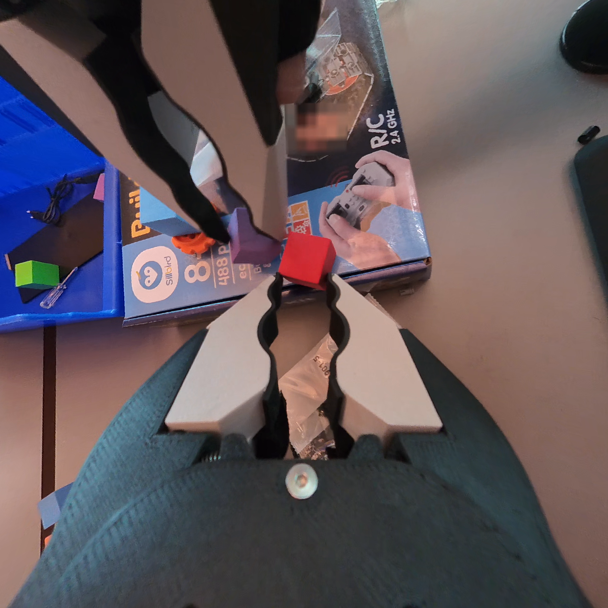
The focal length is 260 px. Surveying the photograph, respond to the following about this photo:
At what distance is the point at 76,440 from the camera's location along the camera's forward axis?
0.880 feet

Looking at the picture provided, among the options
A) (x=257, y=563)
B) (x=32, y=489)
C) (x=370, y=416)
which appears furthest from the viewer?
(x=32, y=489)

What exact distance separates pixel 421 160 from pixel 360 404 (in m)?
0.216

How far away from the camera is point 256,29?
59mm

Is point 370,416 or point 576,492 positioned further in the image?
point 576,492

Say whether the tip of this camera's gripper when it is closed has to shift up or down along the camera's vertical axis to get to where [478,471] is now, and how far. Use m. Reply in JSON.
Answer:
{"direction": "down", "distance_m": 0.051}

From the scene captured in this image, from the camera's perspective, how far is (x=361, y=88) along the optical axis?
16.5cm

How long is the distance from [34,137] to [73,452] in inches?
12.94

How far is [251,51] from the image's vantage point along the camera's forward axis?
63mm

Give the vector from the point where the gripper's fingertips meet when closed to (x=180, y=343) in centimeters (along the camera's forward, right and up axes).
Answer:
(9.7, -12.1, -5.4)

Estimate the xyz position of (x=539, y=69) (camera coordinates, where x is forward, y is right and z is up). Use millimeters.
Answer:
(193, 178, 177)

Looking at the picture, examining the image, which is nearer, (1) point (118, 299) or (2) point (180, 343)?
(1) point (118, 299)

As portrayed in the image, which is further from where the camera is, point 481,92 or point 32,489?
point 32,489

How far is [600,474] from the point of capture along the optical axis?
0.160 meters

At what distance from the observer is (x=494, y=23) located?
20.4 centimetres

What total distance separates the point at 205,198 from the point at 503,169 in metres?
0.214

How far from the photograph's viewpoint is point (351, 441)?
0.191 m

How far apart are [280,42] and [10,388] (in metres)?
0.444

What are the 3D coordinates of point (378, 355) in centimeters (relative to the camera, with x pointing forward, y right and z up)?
(8.2, 2.4, -1.7)

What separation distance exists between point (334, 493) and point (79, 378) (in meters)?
0.340

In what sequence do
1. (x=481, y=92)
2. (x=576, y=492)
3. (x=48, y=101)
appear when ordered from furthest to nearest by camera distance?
(x=481, y=92), (x=576, y=492), (x=48, y=101)

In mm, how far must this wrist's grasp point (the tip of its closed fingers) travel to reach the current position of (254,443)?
149

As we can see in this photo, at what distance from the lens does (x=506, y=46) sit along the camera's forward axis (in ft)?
0.656

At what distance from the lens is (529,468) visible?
0.555ft

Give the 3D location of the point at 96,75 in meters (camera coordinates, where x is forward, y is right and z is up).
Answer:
(0.077, -0.063, 0.069)

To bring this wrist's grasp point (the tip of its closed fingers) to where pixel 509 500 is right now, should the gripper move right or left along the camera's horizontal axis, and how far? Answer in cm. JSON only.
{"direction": "right", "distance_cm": 4.0}

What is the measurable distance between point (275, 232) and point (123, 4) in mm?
87
